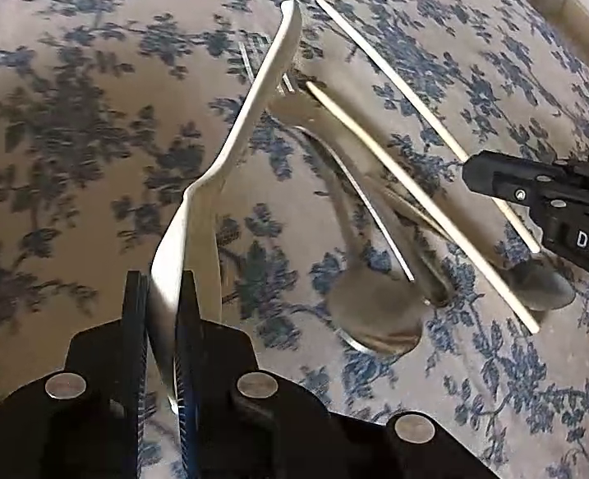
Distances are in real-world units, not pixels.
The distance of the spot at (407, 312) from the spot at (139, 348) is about 15.2 centimeters.
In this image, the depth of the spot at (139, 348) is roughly 9.2 centimeters.
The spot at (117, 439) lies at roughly 7.3 centimeters from the camera.
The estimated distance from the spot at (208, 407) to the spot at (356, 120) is 23.4 centimeters.
